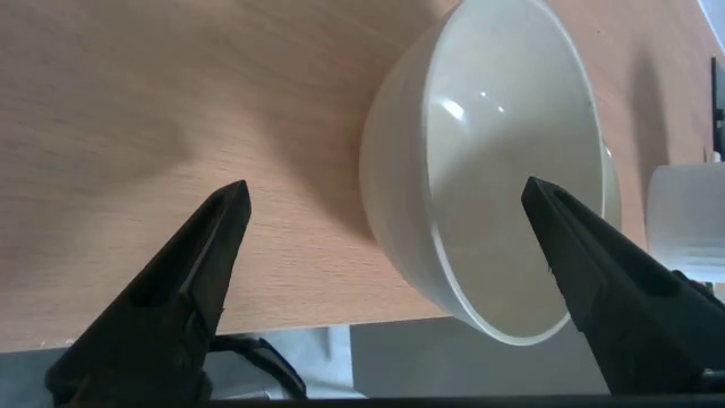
Tell me how far into the scene point <414, 334> sits, measured from the camera.
78.3 cm
What depth does the camera see point <477, 347> at?
65.8 cm
Guess how far point <710, 218> is from the lens.
41.9 cm
Please verify whether the lens is less than 5.1 cm from point <182, 141>. (yes/no)
no
Compared with point <465, 169>, is point <387, 388> closer to the camera? (yes/no)
no
I need to know if point <47, 132> is closer than 7.6 cm to the camera. (yes/no)
no
Determine the distance from point <477, 347> to point <47, 132>.
68.7 cm
